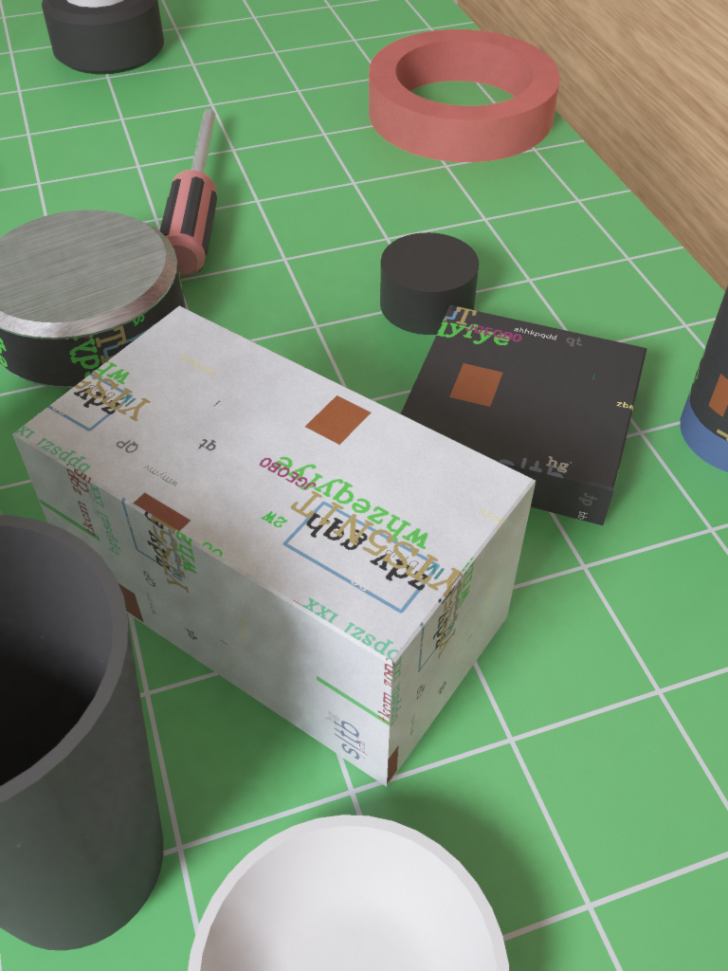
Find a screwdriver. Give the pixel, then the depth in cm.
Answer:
[191, 206], 44.4 cm

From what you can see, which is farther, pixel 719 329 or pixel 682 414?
pixel 682 414

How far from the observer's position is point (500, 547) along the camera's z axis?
271 mm

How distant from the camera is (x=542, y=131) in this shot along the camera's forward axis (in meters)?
0.521

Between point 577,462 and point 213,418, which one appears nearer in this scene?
point 213,418

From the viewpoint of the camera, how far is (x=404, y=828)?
0.838 feet

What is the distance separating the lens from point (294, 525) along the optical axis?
10.18 inches

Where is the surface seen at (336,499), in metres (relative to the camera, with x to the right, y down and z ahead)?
(-0.008, 0.004, 0.265)

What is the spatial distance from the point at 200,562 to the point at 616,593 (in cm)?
15.1

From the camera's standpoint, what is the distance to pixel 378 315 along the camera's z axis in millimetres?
429

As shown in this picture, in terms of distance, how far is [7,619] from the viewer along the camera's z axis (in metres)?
0.229

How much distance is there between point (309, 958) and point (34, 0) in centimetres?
63.3

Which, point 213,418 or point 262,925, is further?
point 213,418

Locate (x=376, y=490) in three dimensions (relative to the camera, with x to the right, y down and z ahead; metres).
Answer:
(0.004, 0.001, 0.267)

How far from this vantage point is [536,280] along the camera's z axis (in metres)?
0.446

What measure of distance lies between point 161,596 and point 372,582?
0.267 ft

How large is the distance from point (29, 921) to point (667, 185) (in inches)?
31.38

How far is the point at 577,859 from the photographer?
27.2cm
